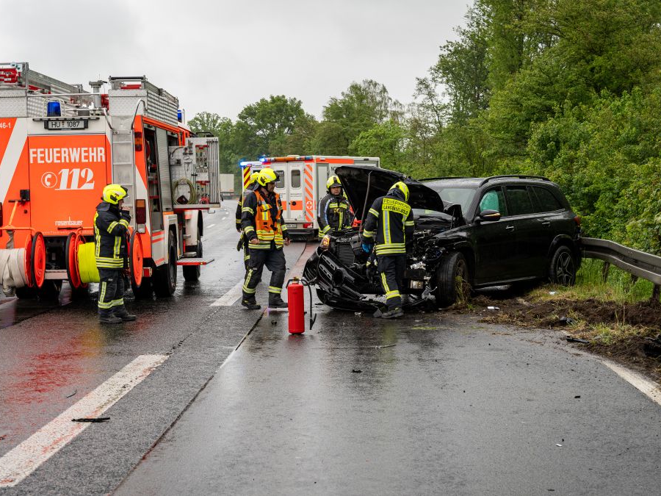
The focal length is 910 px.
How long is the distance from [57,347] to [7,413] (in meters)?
2.81

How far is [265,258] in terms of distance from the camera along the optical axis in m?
12.3

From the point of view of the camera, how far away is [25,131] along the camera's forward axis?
12.5 meters

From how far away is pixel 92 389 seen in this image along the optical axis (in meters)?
7.23

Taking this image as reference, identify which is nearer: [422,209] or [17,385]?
[17,385]

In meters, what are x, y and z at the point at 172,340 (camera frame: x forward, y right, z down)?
(9.59, -1.66, 0.98)

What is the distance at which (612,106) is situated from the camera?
89.3 feet

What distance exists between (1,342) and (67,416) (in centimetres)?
361

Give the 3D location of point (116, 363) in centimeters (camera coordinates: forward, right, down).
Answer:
(834, -197, 106)

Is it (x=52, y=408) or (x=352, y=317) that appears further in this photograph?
(x=352, y=317)

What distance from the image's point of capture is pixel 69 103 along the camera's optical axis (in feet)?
47.0

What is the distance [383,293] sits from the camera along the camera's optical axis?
11.6m

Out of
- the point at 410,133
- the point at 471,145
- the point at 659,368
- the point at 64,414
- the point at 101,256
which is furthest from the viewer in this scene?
the point at 410,133

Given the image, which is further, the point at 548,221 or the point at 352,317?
the point at 548,221

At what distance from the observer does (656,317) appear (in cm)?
994

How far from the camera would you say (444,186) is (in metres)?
13.0

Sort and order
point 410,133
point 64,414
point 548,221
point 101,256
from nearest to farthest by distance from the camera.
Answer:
point 64,414 → point 101,256 → point 548,221 → point 410,133

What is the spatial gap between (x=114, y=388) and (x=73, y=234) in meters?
4.94

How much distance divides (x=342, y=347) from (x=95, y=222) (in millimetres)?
3567

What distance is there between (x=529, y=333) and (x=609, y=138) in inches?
504

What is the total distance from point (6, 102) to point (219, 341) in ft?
17.5

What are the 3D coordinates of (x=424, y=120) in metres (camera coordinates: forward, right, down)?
(61.57, 6.30, -8.56)

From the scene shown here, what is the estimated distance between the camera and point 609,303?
11225mm
